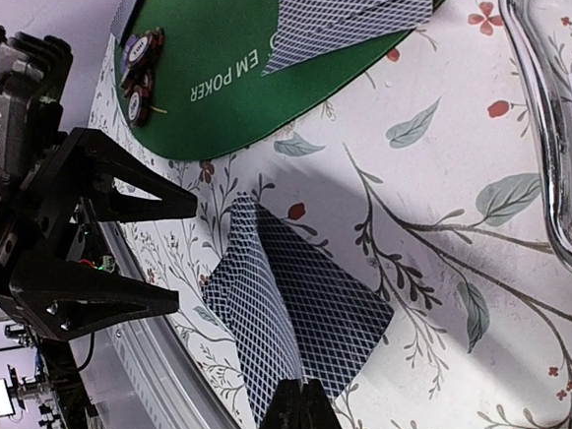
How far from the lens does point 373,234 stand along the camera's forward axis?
0.436ft

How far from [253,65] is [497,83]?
0.420 ft

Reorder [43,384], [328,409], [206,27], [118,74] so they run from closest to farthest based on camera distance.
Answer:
1. [328,409]
2. [206,27]
3. [118,74]
4. [43,384]

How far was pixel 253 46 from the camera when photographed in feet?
0.577

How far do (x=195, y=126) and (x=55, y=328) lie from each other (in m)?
0.153

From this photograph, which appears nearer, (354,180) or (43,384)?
(354,180)

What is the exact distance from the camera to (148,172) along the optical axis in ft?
0.581

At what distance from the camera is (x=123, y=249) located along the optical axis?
0.332m

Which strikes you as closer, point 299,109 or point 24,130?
point 24,130

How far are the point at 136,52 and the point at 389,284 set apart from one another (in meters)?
0.284

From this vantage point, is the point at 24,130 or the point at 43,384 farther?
the point at 43,384

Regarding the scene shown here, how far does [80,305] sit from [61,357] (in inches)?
145.18

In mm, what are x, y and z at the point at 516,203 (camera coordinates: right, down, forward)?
(76, -4, 93)

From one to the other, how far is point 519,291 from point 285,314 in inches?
3.35

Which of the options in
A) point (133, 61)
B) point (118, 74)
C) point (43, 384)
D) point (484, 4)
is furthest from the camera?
point (43, 384)

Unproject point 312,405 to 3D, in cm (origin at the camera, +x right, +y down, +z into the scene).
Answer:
(0.6, 4.8, 7.4)

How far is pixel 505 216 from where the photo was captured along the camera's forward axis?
9.6 cm

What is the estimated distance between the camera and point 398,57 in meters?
0.120

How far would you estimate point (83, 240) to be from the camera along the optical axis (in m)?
0.189

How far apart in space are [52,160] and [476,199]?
0.195 m

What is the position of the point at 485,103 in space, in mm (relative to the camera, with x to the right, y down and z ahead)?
(69, -39, 99)

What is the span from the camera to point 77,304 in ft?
0.494

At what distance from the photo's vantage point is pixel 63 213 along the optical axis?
164 mm
